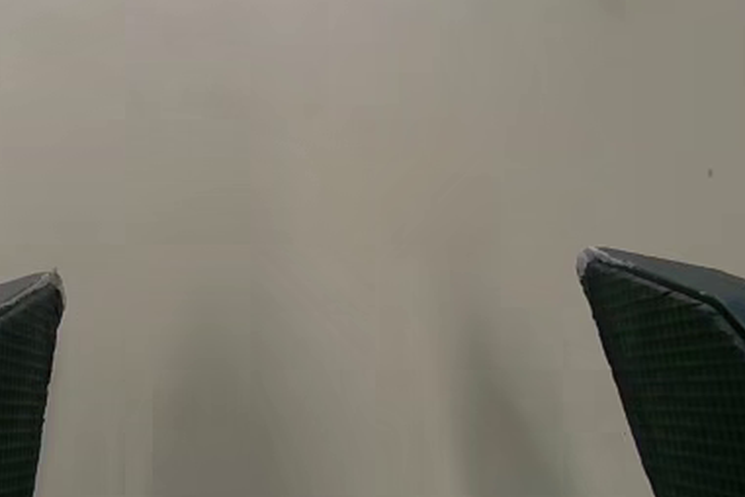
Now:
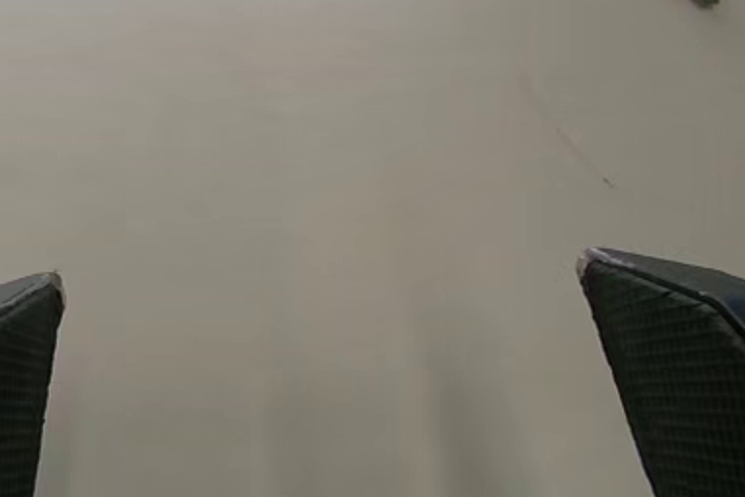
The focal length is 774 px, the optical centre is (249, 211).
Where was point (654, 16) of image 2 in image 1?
out of view
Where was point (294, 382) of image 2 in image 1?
hidden
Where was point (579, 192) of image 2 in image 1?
out of view
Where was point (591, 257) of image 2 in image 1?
on the gripper
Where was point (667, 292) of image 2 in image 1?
on the gripper
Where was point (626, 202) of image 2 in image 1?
out of view
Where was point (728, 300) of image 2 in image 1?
on the gripper
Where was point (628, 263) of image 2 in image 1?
on the gripper
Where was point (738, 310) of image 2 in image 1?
on the gripper
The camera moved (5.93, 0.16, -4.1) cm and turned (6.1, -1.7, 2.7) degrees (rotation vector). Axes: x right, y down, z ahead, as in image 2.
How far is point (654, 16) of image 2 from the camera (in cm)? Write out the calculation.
In image 1: out of view, so can't triangulate
Depth by eye ≈ 21.9 cm
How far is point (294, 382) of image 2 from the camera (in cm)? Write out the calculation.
In image 1: hidden, so can't triangulate
Depth by eye ≈ 14.5 cm
